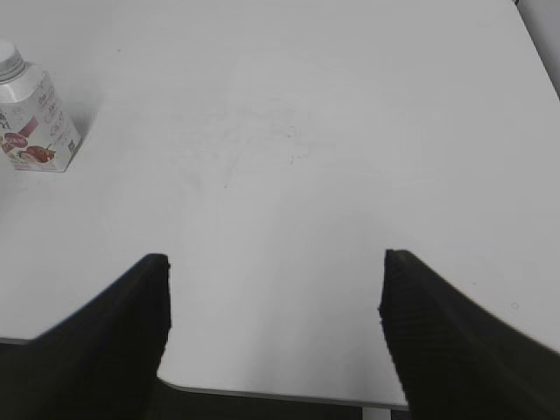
how much do i slide the jaws over and up or down so they're lined up on the cap
In centimetres, please. Just the number. Positive means right and down.
Answer:
-21.8, -2.1
How far is the bottle laterally from where the fingertips are? In centimetres, please. Just the number. Use signs: + is right.
Answer:
-21.9
